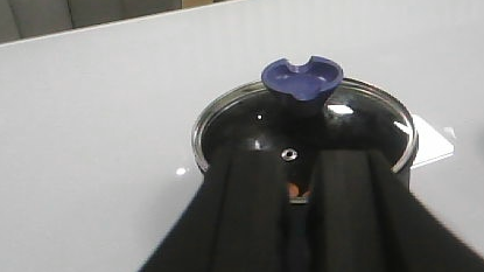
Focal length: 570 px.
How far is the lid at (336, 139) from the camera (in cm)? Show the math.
Physical span ≈ 16.8 cm
Endpoints: (193, 145), (416, 136)
Span in the image = √((416 − 193)² + (145 − 136)²) = 223 px
Distance = focal length × physical span / span in the image = 570 × 16.8 / 223 = 42.9 cm
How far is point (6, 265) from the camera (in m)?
0.45
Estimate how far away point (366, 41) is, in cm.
79.8
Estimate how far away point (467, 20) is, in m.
0.84
